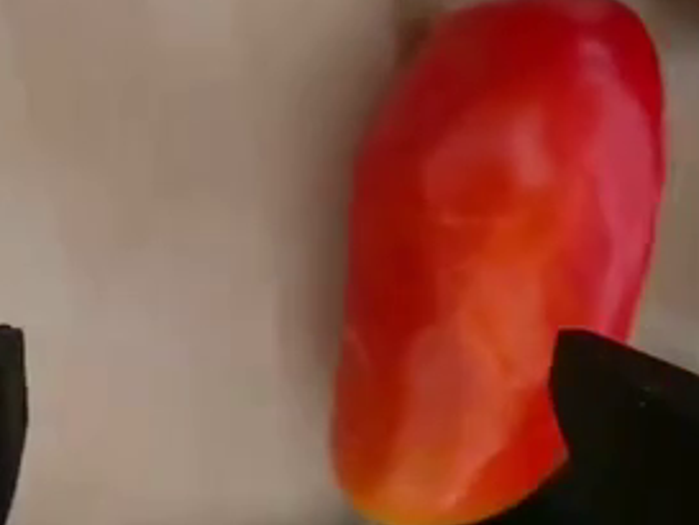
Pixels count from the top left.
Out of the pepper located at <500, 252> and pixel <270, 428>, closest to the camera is the pepper located at <500, 252>.
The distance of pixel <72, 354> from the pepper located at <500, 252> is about 100 mm.
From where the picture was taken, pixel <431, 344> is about 162 mm away.
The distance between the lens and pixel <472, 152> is 155 mm.
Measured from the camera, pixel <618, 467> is 99 mm away.
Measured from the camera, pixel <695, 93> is 222 mm away.
